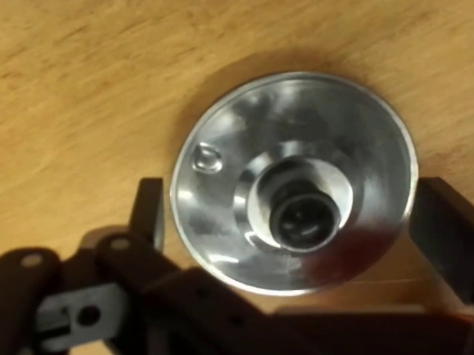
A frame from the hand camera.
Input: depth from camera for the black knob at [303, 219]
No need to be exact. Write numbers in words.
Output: Seventeen centimetres
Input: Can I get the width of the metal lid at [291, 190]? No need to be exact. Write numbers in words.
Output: Nine centimetres
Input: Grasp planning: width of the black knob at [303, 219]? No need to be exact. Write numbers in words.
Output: Two centimetres
